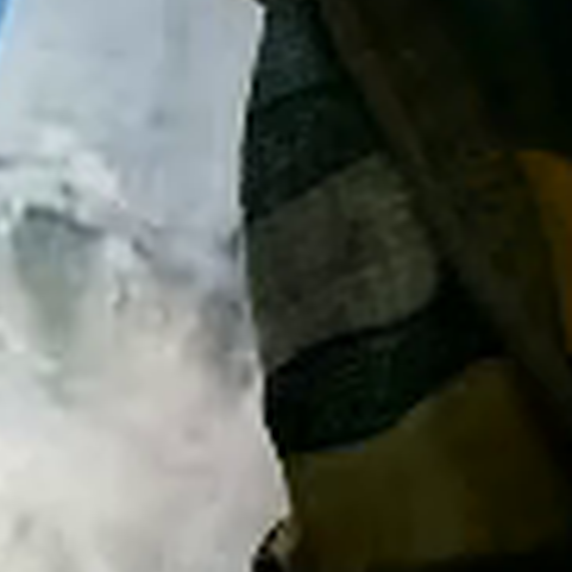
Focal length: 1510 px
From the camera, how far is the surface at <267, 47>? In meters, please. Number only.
0.233
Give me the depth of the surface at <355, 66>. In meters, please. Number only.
0.228
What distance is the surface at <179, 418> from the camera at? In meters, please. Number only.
0.240
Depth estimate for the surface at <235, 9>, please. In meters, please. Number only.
0.235
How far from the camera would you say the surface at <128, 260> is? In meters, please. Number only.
0.231
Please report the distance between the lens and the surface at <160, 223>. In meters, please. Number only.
0.233
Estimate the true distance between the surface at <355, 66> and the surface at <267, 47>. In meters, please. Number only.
0.014
